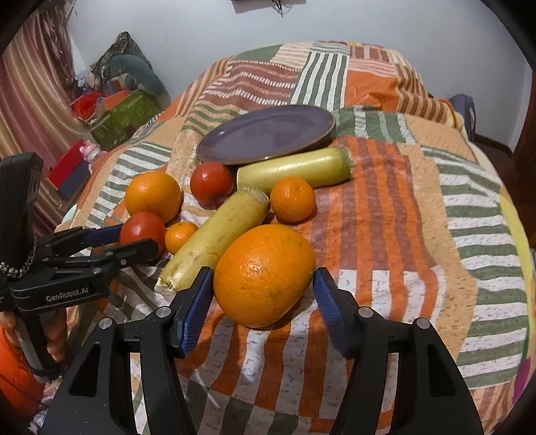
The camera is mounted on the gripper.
Question: Depth estimate for the purple plate, please. (Unit: centimetres)
Answer: 27.3

Question: Quick one: is the orange at (263, 274) under 4 centimetres wide? Write 1 for yes and 0 for no.
Answer: 0

